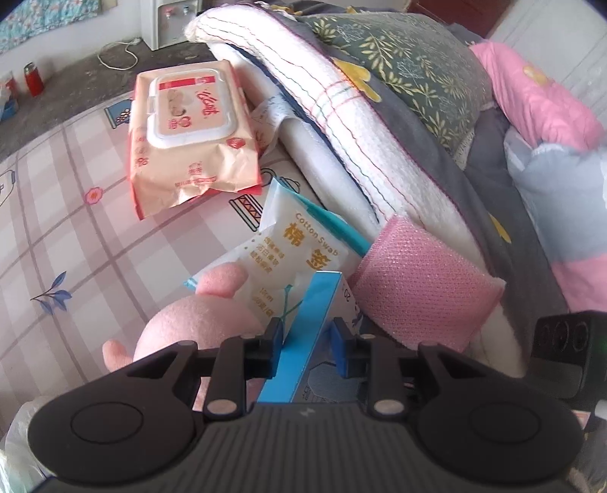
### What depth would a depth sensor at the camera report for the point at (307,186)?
274mm

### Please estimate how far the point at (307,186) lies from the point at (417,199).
110mm

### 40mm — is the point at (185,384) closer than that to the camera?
No

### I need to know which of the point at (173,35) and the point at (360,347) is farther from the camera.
The point at (173,35)

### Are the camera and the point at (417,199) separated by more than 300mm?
No

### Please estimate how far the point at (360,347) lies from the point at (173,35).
1510mm

